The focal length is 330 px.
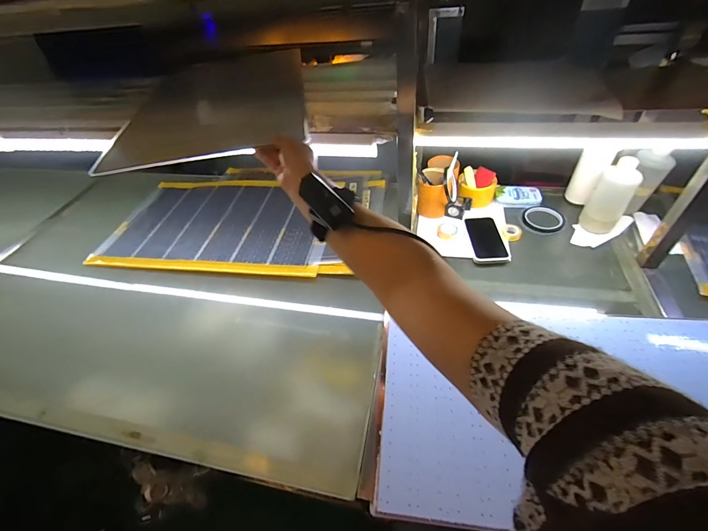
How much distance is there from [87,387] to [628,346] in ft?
3.289

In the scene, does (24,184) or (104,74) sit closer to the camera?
(104,74)

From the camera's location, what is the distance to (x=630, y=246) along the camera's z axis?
75.4cm

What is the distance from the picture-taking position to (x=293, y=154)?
0.476 meters

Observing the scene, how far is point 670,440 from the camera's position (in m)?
0.165

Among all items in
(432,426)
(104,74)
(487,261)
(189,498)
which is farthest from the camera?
(104,74)

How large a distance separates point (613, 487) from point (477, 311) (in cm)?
14.3

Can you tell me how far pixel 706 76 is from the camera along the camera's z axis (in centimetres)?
56.8

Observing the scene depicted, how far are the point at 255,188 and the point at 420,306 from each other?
0.803m

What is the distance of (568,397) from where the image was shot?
0.203 m

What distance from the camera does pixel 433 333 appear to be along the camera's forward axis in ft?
1.054

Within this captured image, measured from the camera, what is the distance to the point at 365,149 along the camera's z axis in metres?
0.588

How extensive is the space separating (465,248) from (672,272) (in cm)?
40.9

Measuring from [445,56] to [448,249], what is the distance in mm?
1018

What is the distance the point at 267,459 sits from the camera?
0.525 meters

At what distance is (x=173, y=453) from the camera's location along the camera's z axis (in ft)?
1.741

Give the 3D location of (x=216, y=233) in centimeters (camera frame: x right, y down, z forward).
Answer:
(-36.4, -8.6, 88.3)

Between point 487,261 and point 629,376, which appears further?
point 487,261

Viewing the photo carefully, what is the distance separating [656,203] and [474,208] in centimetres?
50.5

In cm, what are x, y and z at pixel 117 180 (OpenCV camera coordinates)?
(-78.3, -28.4, 110.6)

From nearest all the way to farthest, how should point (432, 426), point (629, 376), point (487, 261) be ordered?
point (629, 376), point (432, 426), point (487, 261)

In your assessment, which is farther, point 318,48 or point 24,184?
point 318,48

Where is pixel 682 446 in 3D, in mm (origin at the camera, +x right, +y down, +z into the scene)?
(160, 88, 161)
